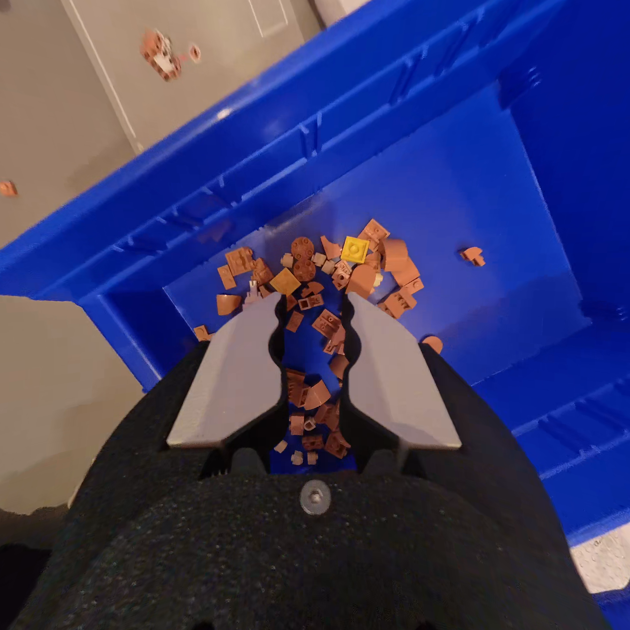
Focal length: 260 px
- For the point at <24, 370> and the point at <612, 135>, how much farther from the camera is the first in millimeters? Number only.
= 72
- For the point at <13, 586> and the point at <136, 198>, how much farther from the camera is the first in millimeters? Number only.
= 131
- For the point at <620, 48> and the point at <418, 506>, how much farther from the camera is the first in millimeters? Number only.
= 66
